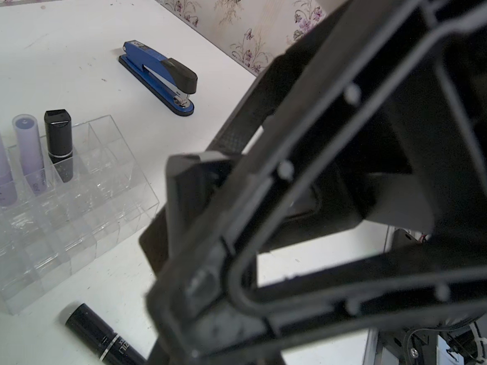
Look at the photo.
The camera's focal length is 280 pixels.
Q1. Is the blue stapler in the direction the gripper goes when it moves right in the camera image?
[A] no
[B] yes
A1. A

Q2. If the blue stapler gets towed away from the middle of the image, which side goes first, left or right?
[A] right
[B] left
A2. B

